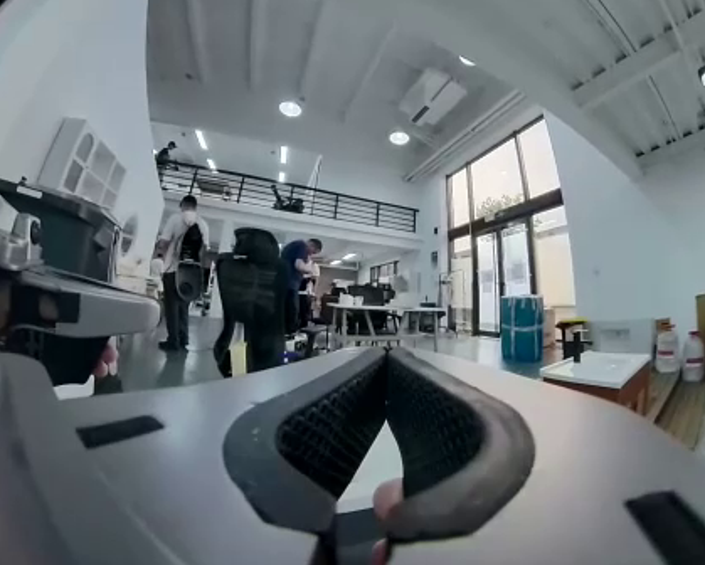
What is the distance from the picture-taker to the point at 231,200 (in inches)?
243.56

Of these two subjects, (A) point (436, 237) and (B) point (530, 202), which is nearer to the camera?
(B) point (530, 202)

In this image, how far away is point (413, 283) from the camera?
7700 mm

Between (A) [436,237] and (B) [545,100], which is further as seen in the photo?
(A) [436,237]

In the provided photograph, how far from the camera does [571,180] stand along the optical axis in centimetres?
292.1

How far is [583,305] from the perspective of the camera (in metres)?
2.91

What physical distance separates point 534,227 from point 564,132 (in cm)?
185.2

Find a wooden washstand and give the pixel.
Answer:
(614, 377)

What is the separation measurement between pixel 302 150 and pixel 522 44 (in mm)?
6882

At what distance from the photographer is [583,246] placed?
287.3cm

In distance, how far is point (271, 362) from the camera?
136.4 cm

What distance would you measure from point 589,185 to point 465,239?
10.827ft

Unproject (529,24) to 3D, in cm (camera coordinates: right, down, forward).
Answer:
(115.3, -166.8, 88.3)

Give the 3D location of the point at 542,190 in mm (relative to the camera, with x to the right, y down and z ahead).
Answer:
(3514, -1568, 3706)

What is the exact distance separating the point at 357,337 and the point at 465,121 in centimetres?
570.2

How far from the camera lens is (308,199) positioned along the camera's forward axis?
7311 mm

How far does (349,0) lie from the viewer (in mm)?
859
